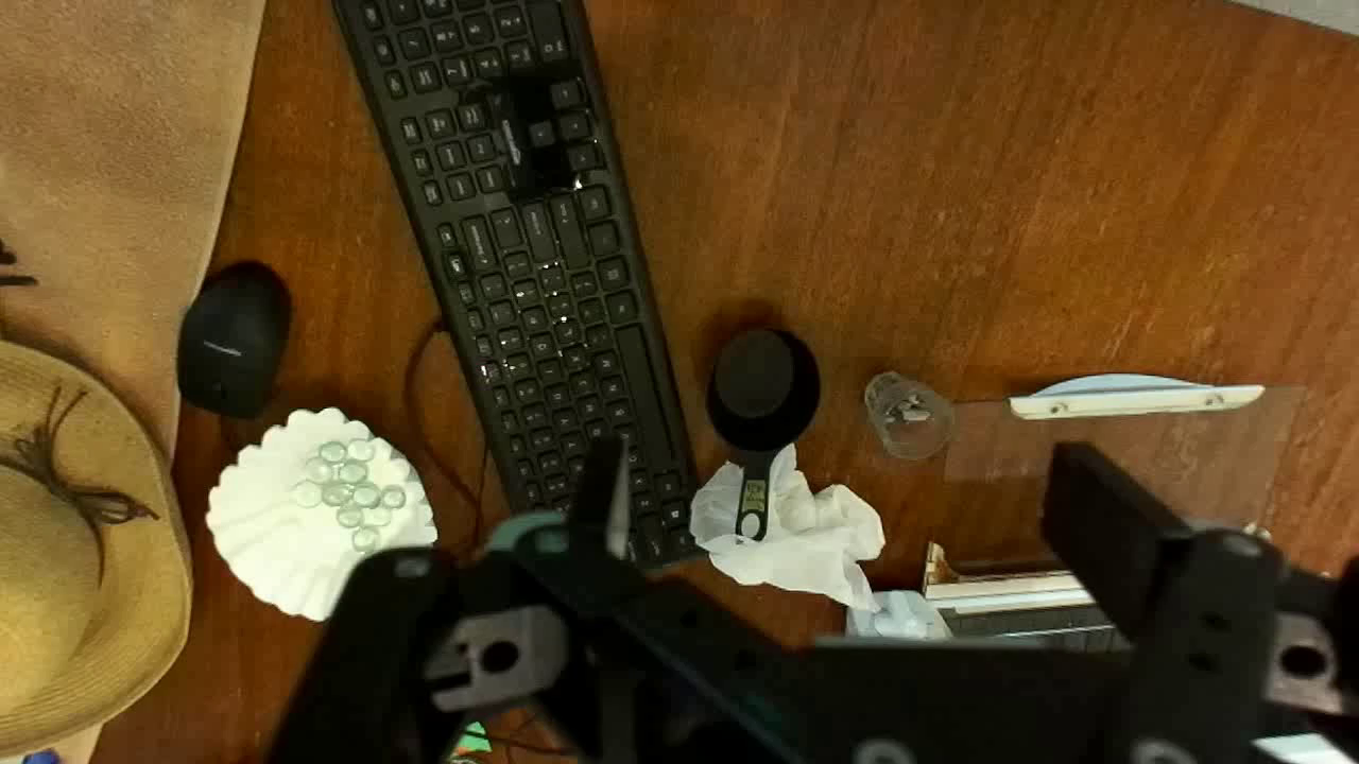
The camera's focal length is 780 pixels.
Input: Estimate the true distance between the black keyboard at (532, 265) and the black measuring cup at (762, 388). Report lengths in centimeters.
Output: About 18.6 cm.
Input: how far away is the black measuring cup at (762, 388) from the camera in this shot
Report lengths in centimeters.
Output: Close to 56.7 cm.
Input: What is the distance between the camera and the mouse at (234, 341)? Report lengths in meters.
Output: It's roughly 0.496 m from the lens.
